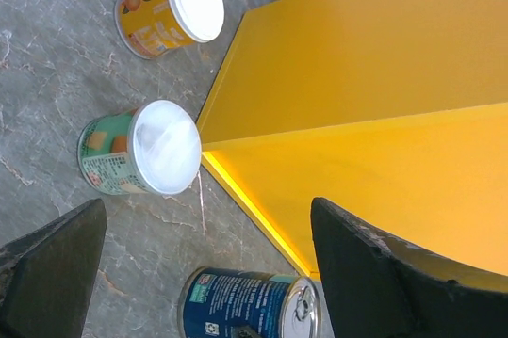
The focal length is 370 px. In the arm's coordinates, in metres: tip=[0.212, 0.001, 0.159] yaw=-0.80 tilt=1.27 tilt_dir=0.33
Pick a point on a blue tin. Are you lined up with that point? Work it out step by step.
Blue tin: at (221, 300)
Where the gripper would land, going straight down: (17, 212)
Error right in the picture ≈ 0.165 m
Error up in the picture ≈ -0.078 m
Picture right, in the arm's axes = (cos(yaw), sin(yaw)) = (cos(-0.80), sin(-0.80)) = (0.697, -0.717)
Picture up, in the arm's axes = (-sin(yaw), cos(yaw)) = (0.717, 0.697)
Move = error right · picture right + error up · picture up = 0.165 · (0.697, -0.717) + (-0.078) · (0.717, 0.697) = (0.059, -0.173) m
Target = tip + move = (0.212, 0.001) + (0.059, -0.173) = (0.271, -0.172) m
Length of the move = √(0.059² + (-0.173)²) = 0.183 m
Lined up (within 0.02 m)? 0.183 ≥ 0.02, so no
